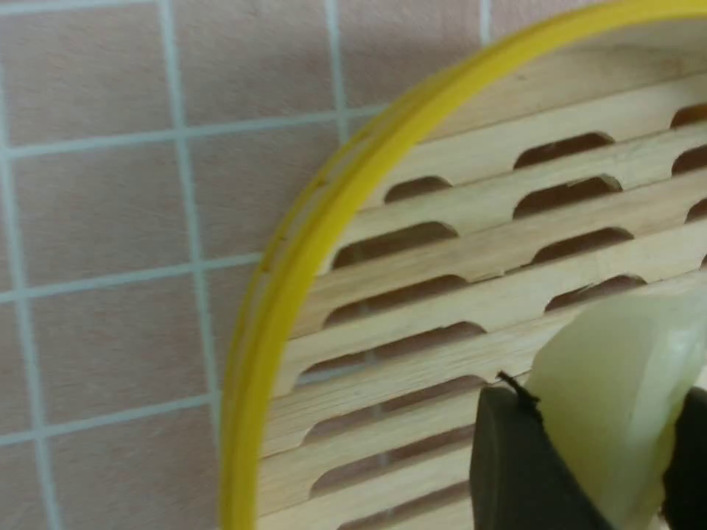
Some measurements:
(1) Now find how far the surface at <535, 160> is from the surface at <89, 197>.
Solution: Just about 13.4 cm.
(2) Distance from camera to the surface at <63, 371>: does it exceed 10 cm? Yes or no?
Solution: yes
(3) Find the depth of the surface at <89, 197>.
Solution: The depth is 20.0 cm.
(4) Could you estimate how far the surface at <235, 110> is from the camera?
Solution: It's about 21.0 cm away.
